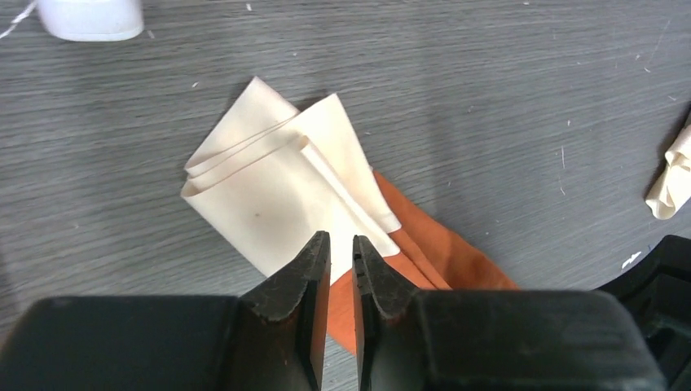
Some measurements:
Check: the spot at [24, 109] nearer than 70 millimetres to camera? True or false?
False.
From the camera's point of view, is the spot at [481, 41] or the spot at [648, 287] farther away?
The spot at [481, 41].
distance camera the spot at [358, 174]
186 millimetres.
